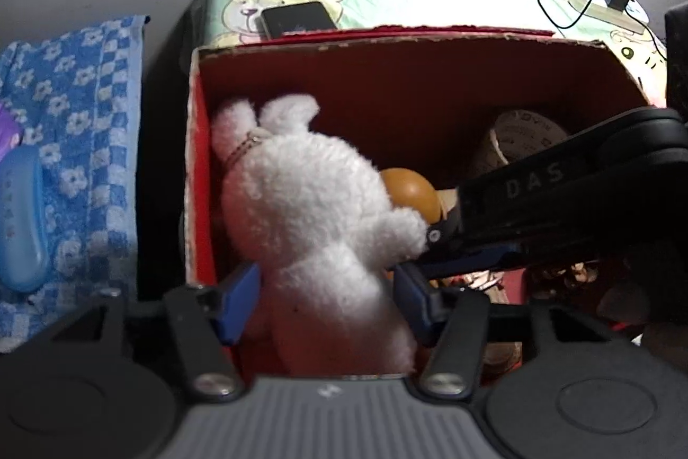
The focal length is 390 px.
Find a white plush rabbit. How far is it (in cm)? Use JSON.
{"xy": [306, 206], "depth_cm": 15.5}
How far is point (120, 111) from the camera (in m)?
0.361
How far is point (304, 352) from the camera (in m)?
0.147
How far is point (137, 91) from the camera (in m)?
0.385
